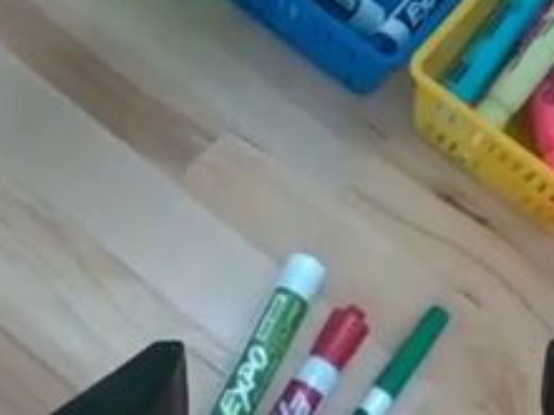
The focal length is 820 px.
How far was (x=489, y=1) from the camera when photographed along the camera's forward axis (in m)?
0.389

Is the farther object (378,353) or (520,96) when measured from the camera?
(520,96)

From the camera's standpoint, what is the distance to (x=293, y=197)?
0.383 meters

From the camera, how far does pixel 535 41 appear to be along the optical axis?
38.2 centimetres

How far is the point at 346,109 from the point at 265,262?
0.090 metres

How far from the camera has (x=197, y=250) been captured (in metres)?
0.368

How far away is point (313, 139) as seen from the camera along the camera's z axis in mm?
397

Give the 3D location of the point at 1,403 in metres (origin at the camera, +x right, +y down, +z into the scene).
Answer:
(-0.112, 0.080, 0.333)

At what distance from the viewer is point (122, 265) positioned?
361 millimetres

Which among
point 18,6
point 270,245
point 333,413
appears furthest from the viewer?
point 18,6

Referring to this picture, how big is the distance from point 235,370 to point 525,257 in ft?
0.492

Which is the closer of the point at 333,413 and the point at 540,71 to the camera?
the point at 333,413

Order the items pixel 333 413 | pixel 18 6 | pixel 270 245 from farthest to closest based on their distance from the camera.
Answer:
pixel 18 6 > pixel 270 245 > pixel 333 413

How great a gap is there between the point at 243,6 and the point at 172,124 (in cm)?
7.3

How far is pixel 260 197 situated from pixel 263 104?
4.9 cm

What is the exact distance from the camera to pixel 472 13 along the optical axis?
37.9cm

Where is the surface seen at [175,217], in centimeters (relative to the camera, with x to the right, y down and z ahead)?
(-4.6, 0.5, 37.3)

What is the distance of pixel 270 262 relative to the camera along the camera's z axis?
370 mm

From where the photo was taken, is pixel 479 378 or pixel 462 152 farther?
pixel 462 152

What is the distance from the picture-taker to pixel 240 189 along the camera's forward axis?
1.253 ft

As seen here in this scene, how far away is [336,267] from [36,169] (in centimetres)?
14.3

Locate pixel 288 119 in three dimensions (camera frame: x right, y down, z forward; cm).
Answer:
(0.6, -4.2, 40.0)

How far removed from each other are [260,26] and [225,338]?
162mm
